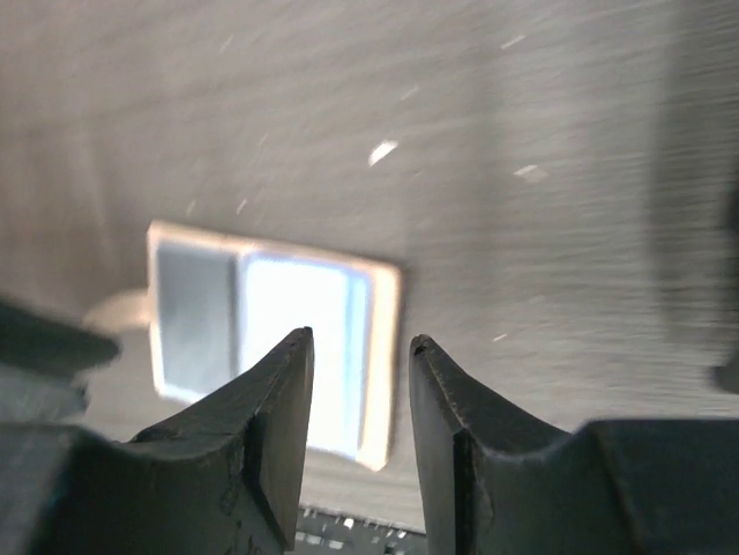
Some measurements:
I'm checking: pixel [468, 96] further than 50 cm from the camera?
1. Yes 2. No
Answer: 2
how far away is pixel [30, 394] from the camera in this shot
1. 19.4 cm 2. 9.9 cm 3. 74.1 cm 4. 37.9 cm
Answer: 1
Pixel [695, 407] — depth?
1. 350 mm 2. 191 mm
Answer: 2
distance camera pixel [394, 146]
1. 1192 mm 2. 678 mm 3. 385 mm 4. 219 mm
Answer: 4
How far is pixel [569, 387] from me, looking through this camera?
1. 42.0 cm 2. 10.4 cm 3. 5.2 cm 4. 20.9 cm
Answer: 4
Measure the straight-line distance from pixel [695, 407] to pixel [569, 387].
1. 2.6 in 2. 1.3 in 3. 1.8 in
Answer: 3
